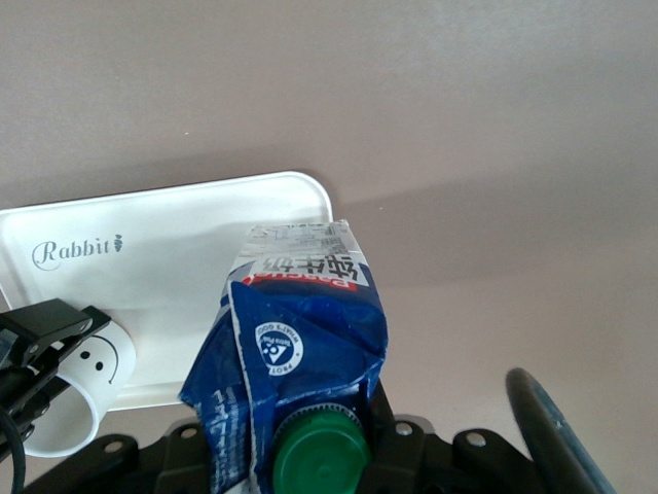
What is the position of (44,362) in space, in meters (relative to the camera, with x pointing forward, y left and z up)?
(0.295, 0.215, -0.085)

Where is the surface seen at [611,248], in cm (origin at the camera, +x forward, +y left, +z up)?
(37.2, -26.4, 0.0)

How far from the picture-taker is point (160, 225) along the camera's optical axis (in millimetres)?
350

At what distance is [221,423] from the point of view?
11.3 cm

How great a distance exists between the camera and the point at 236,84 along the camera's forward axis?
31.4cm

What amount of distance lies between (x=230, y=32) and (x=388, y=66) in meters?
0.12

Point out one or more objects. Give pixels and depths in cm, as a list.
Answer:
- blue milk [297, 349]: 13.1 cm

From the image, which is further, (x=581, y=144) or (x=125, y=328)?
(x=125, y=328)

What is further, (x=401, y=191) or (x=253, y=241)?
(x=401, y=191)

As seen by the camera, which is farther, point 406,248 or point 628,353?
point 628,353

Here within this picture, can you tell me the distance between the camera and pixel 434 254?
371 millimetres

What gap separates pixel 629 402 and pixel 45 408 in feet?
1.87

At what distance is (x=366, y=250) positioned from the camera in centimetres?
36.7

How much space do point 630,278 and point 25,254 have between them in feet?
1.87

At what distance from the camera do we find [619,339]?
40.9 cm

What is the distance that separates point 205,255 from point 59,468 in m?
0.27

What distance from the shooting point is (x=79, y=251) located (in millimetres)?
357

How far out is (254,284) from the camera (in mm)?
154
